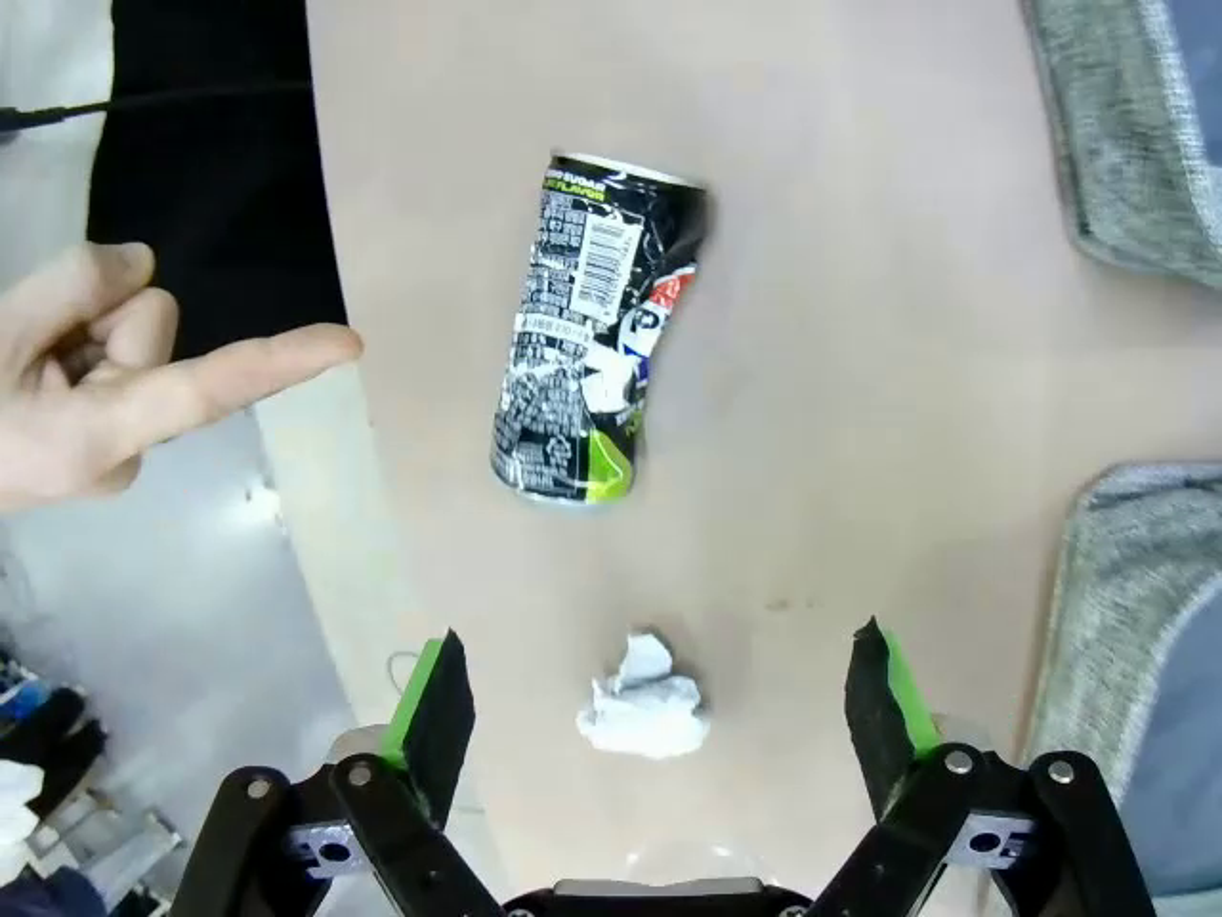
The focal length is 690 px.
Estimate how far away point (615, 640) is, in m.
0.288
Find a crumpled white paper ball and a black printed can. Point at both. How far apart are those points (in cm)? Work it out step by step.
Crumpled white paper ball: pixel (644, 702), depth ≈ 26.1 cm
Black printed can: pixel (587, 354), depth ≈ 21.3 cm
Gap across the image ≈ 12.8 cm
Depth gap = 26.1 − 21.3 = 4.8 cm
Distance = √(gap across the image² + depth gap²) = √(12.8² + 4.8²) = 13.7 cm
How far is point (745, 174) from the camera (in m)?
0.216
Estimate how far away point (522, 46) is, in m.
0.224
